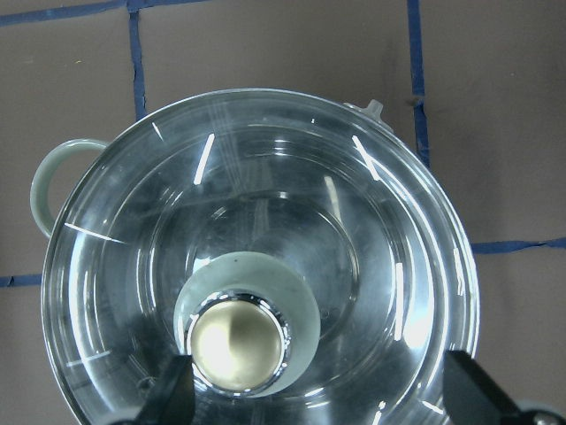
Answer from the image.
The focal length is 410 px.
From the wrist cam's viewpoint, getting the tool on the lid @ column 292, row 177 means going up.
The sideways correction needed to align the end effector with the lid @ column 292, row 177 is 7 mm to the left.
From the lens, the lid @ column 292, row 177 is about 288 mm away.
